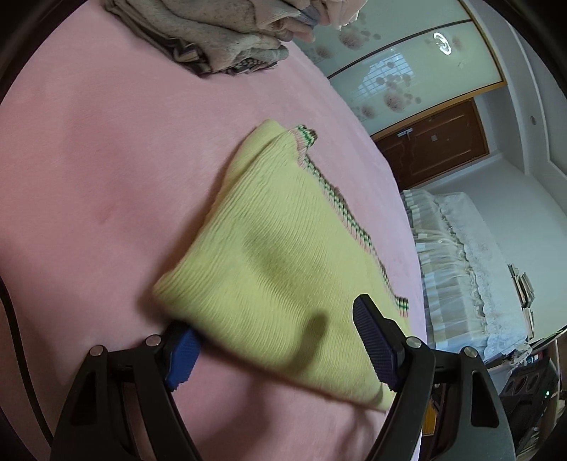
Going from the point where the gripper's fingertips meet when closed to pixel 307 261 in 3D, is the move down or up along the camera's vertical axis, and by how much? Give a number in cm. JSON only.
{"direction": "up", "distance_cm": 2.3}

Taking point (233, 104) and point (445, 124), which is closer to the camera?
point (233, 104)

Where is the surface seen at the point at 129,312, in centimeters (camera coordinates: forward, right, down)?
(6.9, -6.2, 2.9)

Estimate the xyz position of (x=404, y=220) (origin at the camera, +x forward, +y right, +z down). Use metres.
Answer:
(0.823, 0.518, -0.087)

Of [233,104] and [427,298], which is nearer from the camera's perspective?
[233,104]

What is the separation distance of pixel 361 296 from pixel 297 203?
2.69 inches

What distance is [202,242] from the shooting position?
0.09m

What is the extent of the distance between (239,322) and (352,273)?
109 millimetres

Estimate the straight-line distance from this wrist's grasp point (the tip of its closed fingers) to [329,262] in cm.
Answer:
4.0

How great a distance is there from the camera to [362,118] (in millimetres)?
1778

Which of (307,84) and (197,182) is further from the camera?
(307,84)

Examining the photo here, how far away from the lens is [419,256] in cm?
127.0

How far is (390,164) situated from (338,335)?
10.036 feet

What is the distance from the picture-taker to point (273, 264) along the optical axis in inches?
4.40

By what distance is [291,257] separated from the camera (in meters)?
0.12

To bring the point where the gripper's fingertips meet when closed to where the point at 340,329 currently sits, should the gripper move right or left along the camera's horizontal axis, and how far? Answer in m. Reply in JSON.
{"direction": "right", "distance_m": 0.039}

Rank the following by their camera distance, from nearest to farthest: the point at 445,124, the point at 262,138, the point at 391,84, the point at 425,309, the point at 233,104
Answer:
1. the point at 262,138
2. the point at 233,104
3. the point at 425,309
4. the point at 391,84
5. the point at 445,124

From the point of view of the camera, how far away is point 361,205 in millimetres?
366

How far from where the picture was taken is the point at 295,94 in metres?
0.35

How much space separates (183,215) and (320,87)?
0.79 m

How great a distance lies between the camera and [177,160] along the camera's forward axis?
114 millimetres

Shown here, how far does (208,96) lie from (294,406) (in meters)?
0.25

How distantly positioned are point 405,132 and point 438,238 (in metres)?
1.71

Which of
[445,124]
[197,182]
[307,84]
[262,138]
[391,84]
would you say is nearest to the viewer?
[197,182]

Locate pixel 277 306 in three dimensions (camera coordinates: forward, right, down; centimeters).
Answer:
(10.9, -0.3, 3.4)

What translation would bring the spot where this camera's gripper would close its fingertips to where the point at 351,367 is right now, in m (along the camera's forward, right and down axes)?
(0.000, 0.050, 0.055)

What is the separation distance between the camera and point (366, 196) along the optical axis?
1.384ft
